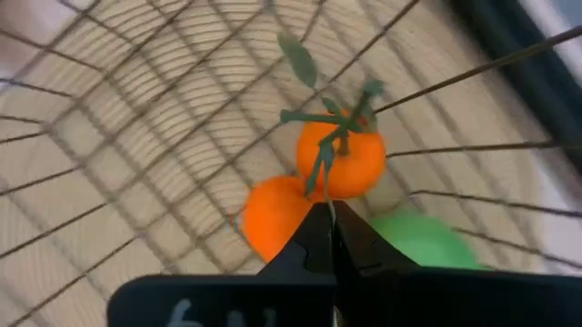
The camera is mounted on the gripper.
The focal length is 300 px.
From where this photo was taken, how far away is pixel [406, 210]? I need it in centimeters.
18.7

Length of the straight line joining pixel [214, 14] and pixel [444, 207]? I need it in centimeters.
18.5

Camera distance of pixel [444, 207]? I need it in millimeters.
187

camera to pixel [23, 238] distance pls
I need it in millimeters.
192

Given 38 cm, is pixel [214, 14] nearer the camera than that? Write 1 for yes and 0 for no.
1

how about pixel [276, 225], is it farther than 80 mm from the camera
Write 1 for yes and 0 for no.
1

